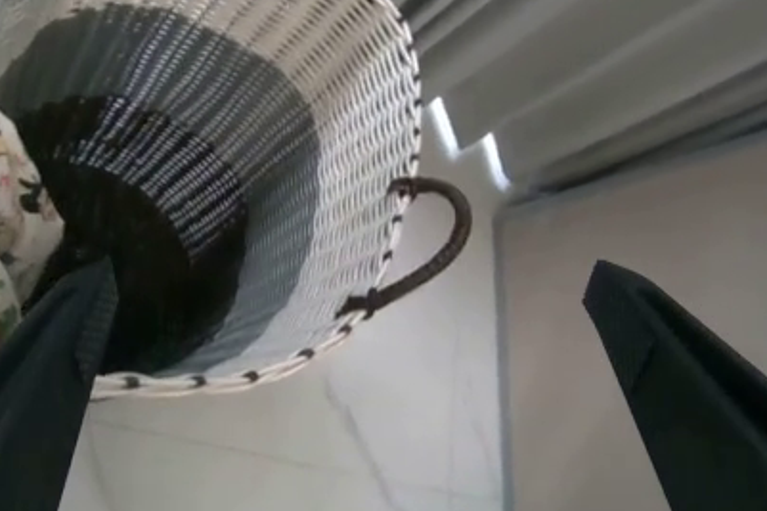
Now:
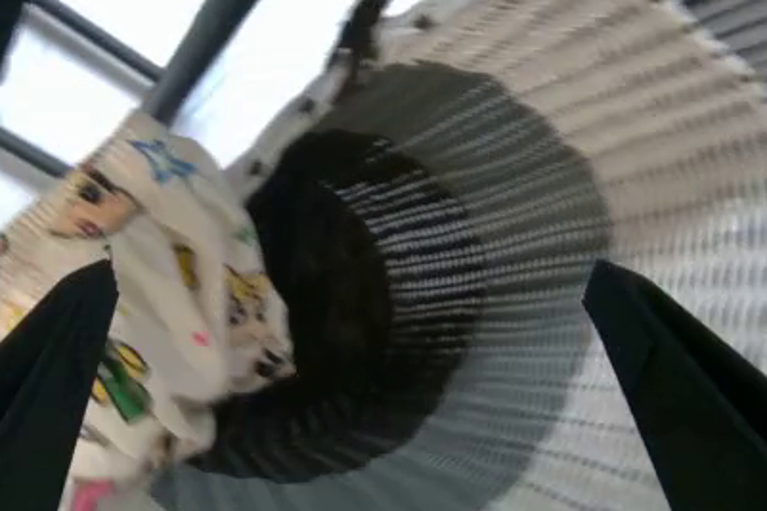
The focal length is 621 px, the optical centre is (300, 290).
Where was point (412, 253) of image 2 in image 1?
[185, 200]
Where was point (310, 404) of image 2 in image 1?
[145, 351]
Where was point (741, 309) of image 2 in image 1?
[395, 114]
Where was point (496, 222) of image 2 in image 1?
[235, 142]
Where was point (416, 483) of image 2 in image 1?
[232, 344]
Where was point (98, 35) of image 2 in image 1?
out of view
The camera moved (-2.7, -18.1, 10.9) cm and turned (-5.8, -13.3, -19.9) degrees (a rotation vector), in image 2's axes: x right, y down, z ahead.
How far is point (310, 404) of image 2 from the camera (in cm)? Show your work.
Same point in image 1: (145, 351)
Lens distortion: small
With the camera's turn undone = (145, 351) rotated by (5.8, 13.3, 19.9) degrees = (289, 258)
Shift in y = 258 - 404 = -146 px
Pixels from centre = 258 - 290 = -32 px
Depth = (focal length × move down - pixels from centre × move ahead) / shift = (621 × (-18.1) - (-32) × 10.9) / (-146) = (-11240.1 - (-348.8)) / (-146) = -10891.3 / (-146) = 74.6 cm
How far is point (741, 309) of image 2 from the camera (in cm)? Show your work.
Same point in image 1: (395, 114)
Lens distortion: small
With the camera's turn undone = (395, 114) rotated by (5.8, 13.3, 19.9) degrees = (628, 103)
Shift in y = 103 - 309 = -206 px
Pixels from centre = 103 - 290 = -187 px
Depth = (focal length × move down - pixels from centre × move ahead) / shift = (621 × (-18.1) - (-187) × 10.9) / (-206) = (-11240.1 - (-2038.3)) / (-206) = -9201.8 / (-206) = 44.7 cm
